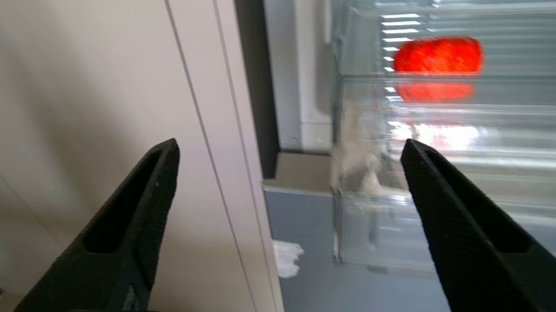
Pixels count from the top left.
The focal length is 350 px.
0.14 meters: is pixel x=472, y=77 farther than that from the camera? yes
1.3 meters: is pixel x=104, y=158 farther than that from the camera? no
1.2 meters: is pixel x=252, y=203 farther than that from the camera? no
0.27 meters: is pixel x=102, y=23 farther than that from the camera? yes
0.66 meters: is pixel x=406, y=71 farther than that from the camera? no
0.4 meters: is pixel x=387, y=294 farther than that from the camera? yes
